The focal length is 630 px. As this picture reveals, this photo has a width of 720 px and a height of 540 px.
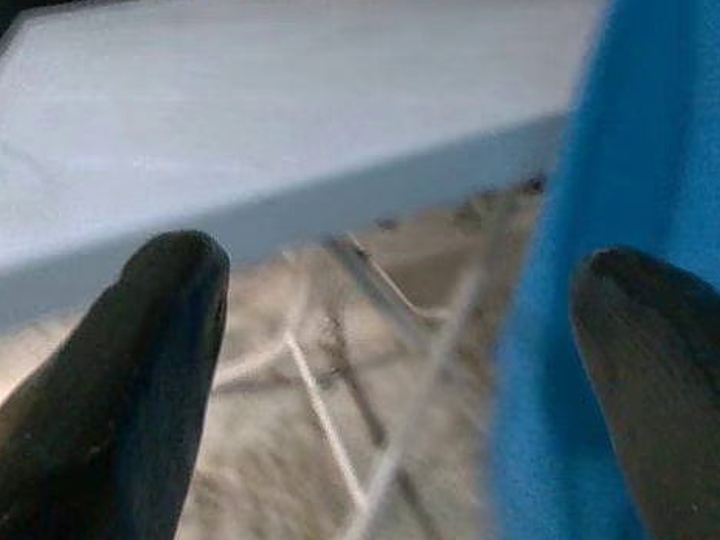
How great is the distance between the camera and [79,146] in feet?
1.431

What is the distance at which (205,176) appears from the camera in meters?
0.371

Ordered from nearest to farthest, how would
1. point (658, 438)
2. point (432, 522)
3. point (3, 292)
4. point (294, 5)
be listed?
point (658, 438), point (3, 292), point (294, 5), point (432, 522)

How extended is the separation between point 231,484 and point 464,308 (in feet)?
1.861

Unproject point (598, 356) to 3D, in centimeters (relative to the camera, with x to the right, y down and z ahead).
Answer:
(3.5, 1.3, 9.3)

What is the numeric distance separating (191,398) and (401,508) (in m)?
0.957

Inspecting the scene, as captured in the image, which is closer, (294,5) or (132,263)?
(132,263)

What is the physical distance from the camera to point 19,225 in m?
0.350

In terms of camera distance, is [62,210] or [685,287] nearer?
[685,287]

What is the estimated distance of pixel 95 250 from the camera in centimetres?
32.4

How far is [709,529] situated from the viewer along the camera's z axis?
68mm

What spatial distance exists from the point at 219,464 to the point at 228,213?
840 millimetres

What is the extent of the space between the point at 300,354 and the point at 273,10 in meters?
0.562

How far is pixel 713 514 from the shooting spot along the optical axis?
0.067 metres

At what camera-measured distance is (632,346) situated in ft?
0.270

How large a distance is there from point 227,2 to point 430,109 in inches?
20.97

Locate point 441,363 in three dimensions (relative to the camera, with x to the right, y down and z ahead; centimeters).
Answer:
(9.2, 10.4, 71.3)

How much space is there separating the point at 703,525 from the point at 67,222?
0.345 meters

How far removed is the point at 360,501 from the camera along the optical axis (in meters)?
0.834

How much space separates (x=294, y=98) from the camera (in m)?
0.460

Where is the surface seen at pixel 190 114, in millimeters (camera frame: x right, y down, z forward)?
(-128, -118, 464)

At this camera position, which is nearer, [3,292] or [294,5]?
[3,292]

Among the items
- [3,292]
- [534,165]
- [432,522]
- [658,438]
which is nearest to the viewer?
[658,438]
